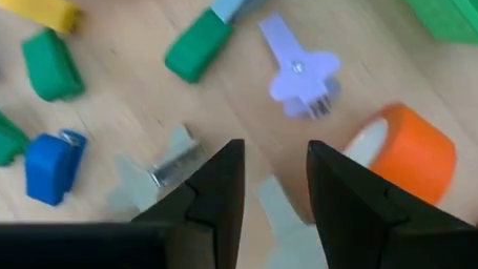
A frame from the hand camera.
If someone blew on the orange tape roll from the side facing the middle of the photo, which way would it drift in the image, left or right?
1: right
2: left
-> 1
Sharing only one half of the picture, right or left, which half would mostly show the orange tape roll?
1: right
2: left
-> 1
